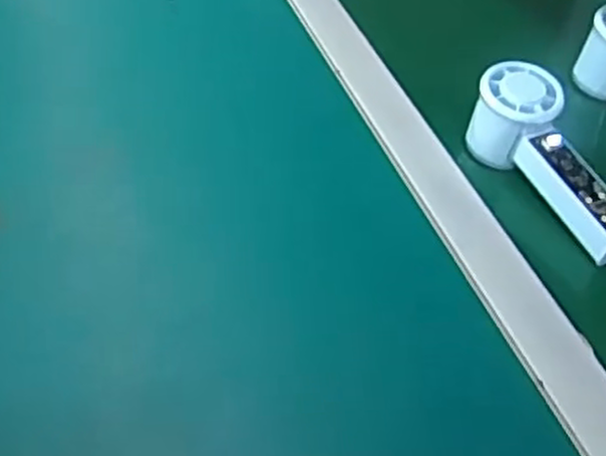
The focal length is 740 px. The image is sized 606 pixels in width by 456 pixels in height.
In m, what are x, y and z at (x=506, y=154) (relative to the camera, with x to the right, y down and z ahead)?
(0.146, -0.053, 0.534)

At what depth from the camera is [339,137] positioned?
58.5cm

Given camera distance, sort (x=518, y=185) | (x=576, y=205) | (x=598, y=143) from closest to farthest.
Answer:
(x=576, y=205) → (x=518, y=185) → (x=598, y=143)

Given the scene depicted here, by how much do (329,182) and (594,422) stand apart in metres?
0.258

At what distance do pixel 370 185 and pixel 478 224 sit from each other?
90mm

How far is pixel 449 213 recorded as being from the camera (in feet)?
1.676

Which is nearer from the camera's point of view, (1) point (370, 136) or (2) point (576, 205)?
(2) point (576, 205)

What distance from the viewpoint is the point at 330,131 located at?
59.1 cm

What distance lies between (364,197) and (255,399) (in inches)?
6.56

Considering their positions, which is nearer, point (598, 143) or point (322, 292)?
point (322, 292)

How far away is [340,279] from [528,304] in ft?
0.448

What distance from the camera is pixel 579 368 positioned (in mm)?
428

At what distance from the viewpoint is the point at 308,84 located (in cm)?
61.9

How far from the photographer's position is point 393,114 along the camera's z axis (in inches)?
22.93

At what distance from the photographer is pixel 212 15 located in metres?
0.717

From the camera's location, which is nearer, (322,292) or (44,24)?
(322,292)

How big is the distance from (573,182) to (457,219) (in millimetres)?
79

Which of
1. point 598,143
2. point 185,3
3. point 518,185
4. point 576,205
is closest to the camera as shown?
point 576,205

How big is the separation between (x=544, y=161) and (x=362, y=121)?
0.472 ft

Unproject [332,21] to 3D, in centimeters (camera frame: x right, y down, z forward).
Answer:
(2.7, -18.5, 66.0)

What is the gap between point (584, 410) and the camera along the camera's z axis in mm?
414

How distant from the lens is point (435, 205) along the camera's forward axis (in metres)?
0.516

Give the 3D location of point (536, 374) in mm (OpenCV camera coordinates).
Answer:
(135, 84, 432)
